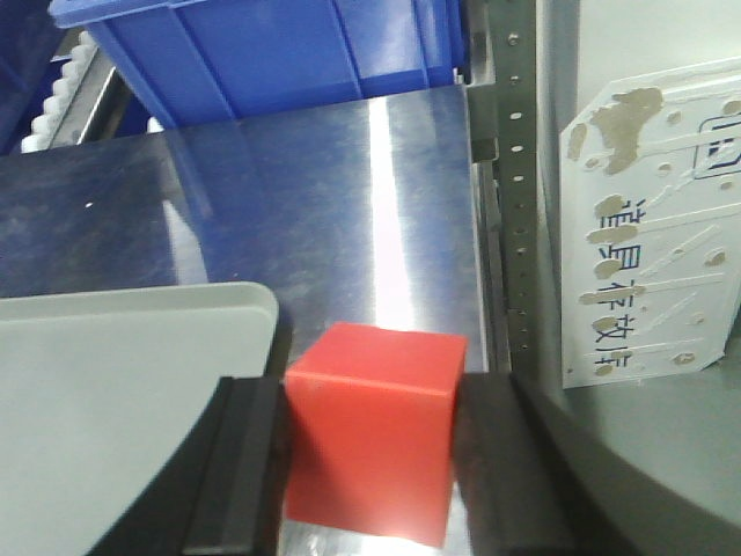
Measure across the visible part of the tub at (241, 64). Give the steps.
Real span ≈ 31.4 cm
Edge pixels: (114, 64), (462, 64)
Apparent span = 462 − 114 = 348 px
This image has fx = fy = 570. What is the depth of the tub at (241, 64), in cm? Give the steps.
Depth = focal length × real span / apparent span = 570 × 31.4 / 348 = 51.4 cm
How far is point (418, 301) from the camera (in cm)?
34.9
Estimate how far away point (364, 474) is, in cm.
11.1
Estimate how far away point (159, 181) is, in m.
0.50
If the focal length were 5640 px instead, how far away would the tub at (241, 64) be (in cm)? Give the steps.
Depth = focal length × real span / apparent span = 5640 × 31.4 / 348 = 508.9 cm
